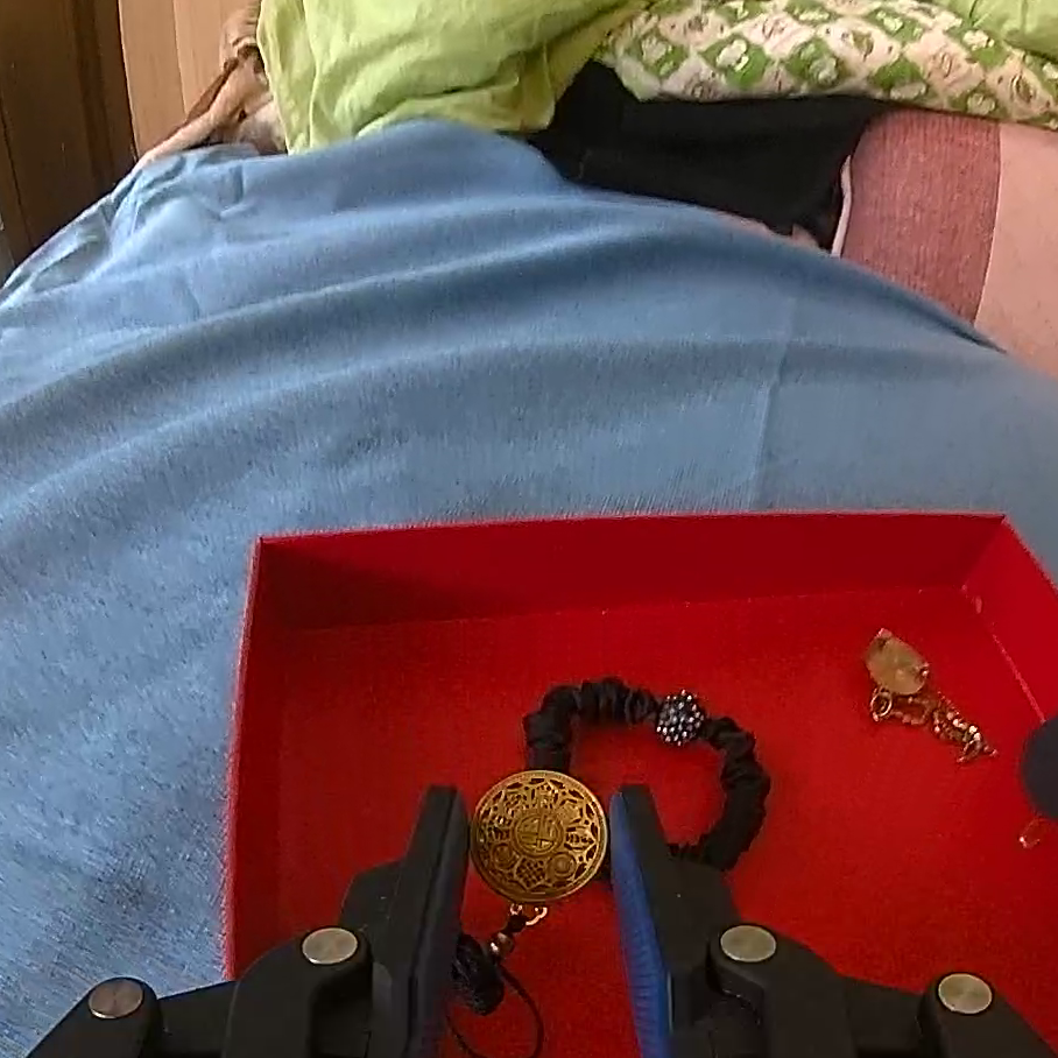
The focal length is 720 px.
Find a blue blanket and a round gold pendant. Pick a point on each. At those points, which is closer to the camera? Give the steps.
Blue blanket: pixel (367, 330), depth: about 28.5 cm
Round gold pendant: pixel (542, 834), depth: about 12.0 cm
Comparison: 12.0 < 28.5
Closer to the camera: round gold pendant
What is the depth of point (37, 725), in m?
0.160
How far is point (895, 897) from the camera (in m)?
0.153
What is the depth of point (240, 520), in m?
0.212
